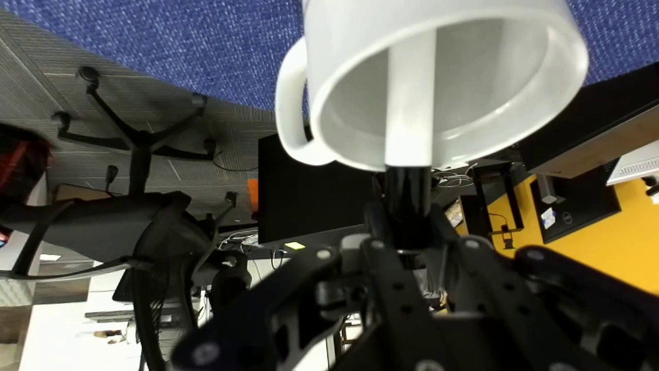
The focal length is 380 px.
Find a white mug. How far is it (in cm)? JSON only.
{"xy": [361, 31], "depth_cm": 10.2}
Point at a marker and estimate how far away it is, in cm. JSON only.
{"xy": [410, 102], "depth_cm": 14.0}
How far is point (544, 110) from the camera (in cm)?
13.6
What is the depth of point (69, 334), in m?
3.777
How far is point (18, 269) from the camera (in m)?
1.119
